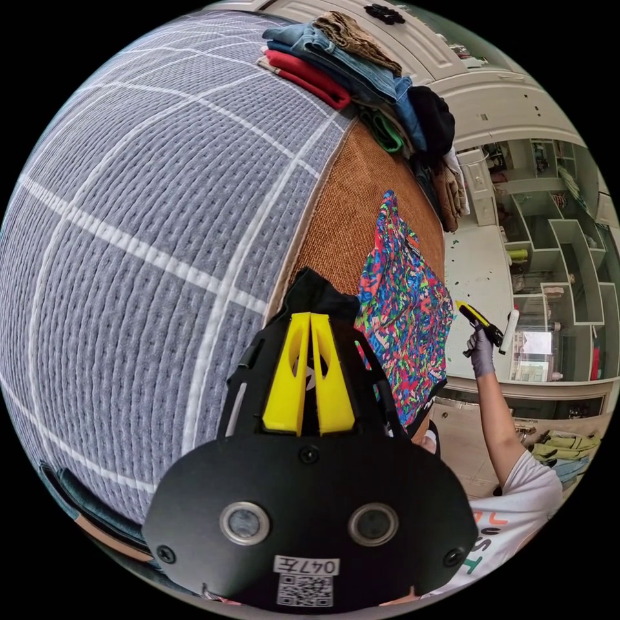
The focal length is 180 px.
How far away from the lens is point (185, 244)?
18.5cm

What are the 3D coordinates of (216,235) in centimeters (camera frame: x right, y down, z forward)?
(-12.7, -10.7, 21.0)

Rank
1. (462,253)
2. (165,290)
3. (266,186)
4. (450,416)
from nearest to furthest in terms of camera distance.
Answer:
(165,290), (266,186), (450,416), (462,253)

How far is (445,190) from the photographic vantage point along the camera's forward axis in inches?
28.59

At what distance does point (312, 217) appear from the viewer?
31.1 cm

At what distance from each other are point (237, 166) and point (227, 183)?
43mm

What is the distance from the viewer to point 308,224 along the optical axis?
0.303 m

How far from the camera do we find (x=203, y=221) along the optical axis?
19.6 cm

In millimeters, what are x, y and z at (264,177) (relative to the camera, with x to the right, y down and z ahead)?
(-80, -234, 249)

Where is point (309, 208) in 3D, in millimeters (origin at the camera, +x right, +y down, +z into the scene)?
(-4, -198, 305)

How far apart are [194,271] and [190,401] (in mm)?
164

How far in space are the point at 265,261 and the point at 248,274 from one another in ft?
0.105

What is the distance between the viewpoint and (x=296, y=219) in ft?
0.956

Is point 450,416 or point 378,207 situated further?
point 450,416

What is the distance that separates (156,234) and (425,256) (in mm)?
950

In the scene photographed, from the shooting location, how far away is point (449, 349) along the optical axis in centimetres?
189.7

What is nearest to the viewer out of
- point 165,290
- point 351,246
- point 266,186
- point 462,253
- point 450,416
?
point 165,290

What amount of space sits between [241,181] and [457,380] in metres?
2.762

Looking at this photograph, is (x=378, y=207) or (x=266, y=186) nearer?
(x=266, y=186)

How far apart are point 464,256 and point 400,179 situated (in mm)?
2199

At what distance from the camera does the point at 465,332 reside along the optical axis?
1.777 meters

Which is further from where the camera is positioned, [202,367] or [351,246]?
[351,246]

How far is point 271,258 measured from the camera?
26.4cm
